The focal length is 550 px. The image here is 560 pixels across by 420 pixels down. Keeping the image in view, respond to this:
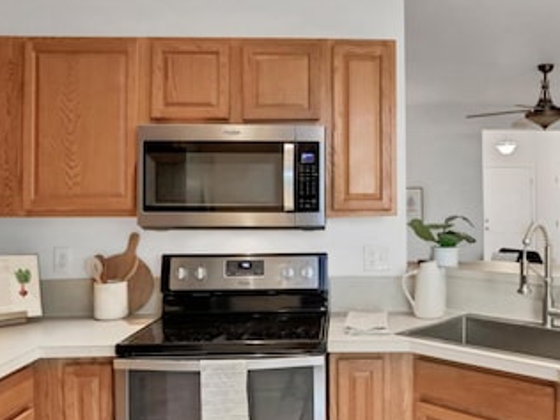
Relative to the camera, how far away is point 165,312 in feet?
8.26

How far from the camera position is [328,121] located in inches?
91.8

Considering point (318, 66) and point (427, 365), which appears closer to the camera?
point (427, 365)

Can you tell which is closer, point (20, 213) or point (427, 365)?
point (427, 365)

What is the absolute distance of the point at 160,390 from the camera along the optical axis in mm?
2042

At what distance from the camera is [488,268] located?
247cm

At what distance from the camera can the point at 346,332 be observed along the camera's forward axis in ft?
6.93

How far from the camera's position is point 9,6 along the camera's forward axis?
105 inches

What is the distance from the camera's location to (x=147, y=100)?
8.02ft

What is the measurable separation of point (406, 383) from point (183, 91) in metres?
1.48

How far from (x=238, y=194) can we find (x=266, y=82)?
0.48 metres

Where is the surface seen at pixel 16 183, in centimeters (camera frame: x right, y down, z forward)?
(-104, -11, 252)

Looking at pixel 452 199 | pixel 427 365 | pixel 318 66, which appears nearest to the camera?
pixel 427 365

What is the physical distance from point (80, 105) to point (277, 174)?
34.0 inches

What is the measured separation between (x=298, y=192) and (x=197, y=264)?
0.58 metres

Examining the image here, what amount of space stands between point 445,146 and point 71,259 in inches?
183

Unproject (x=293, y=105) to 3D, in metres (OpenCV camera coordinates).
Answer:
(0.07, -0.44, 2.34)

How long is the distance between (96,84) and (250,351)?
130cm

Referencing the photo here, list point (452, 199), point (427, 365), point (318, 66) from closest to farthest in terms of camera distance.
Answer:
point (427, 365), point (318, 66), point (452, 199)

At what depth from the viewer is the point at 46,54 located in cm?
251

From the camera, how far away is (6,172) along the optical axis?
2.53 m

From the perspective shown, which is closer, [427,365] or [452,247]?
[427,365]

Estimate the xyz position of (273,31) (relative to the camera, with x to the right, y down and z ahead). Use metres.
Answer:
(-0.02, -0.79, 2.49)
